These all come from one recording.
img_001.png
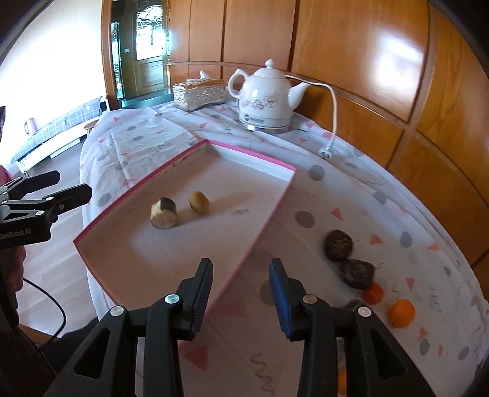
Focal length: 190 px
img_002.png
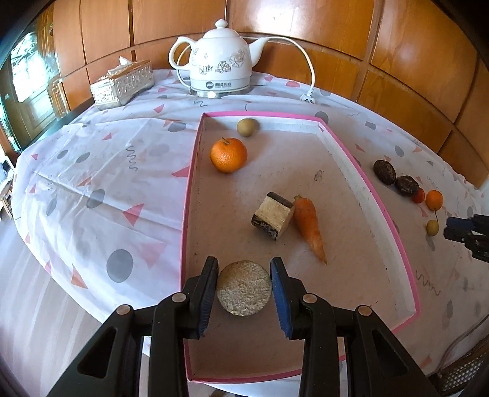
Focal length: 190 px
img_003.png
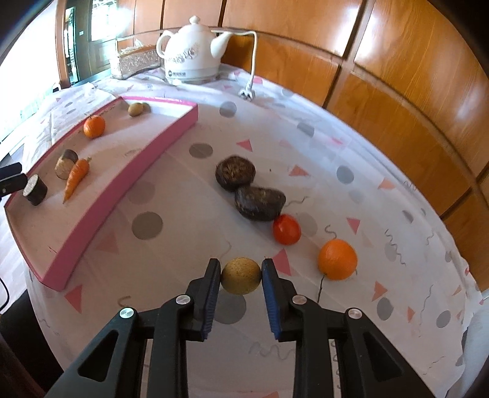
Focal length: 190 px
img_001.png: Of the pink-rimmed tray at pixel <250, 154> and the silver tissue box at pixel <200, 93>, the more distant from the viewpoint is the silver tissue box.
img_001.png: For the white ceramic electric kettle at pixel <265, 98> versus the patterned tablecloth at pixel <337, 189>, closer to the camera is the patterned tablecloth.
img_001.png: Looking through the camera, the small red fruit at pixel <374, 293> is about 17 centimetres away.
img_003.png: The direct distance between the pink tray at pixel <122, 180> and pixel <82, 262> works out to 9 centimetres.
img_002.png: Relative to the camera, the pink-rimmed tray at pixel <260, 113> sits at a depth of 26 centimetres.
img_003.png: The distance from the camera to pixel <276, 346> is 13 centimetres.
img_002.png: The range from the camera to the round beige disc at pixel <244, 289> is 11 centimetres.
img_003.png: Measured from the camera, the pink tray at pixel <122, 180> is 16 centimetres away.
